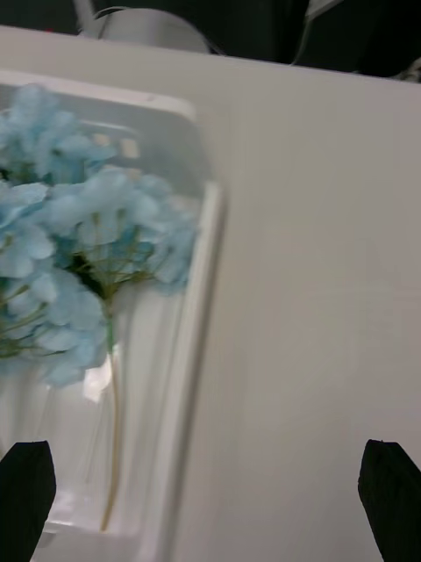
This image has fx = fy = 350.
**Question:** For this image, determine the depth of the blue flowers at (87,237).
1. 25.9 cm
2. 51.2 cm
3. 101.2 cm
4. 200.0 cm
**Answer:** 1

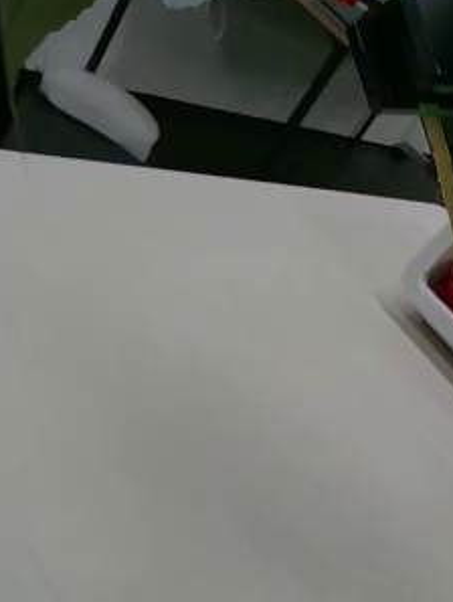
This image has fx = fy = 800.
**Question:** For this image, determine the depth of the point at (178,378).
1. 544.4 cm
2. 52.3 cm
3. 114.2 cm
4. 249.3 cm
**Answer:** 2

